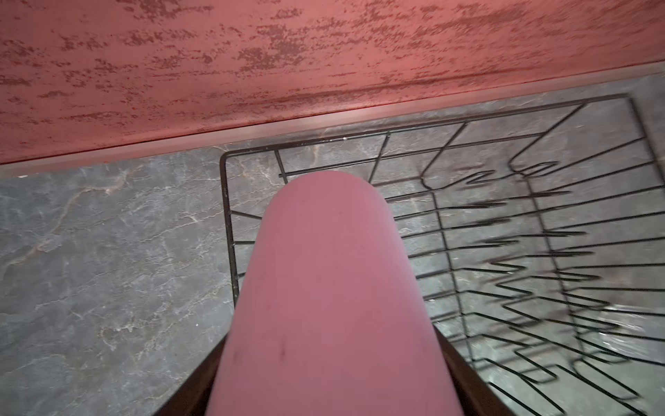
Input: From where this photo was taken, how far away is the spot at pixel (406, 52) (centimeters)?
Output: 27.8 centimeters
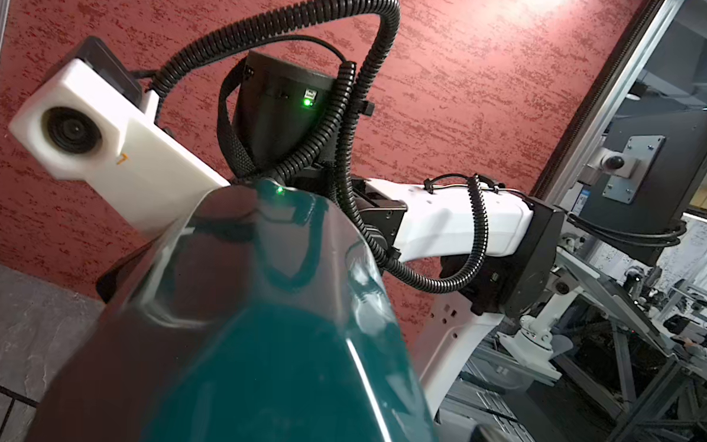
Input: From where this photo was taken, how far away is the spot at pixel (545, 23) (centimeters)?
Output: 77.6 centimeters
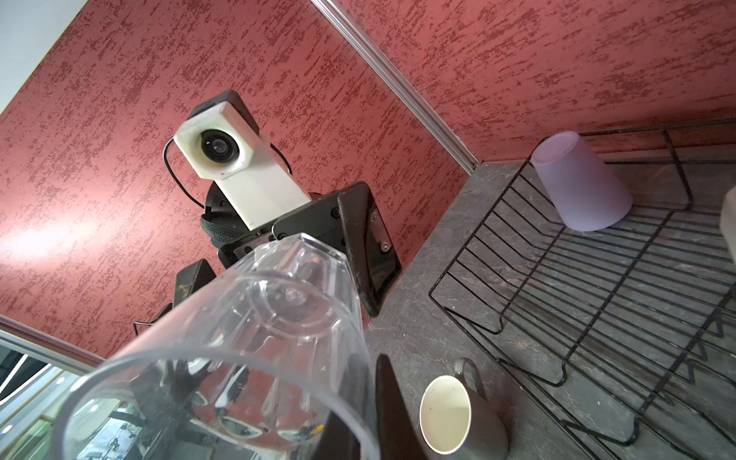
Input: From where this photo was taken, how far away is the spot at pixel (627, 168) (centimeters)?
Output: 42.8 centimeters
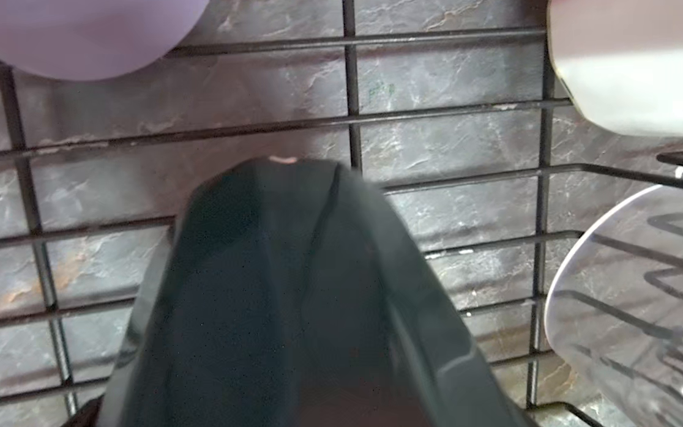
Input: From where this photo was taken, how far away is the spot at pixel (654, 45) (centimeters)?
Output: 12.7 centimeters
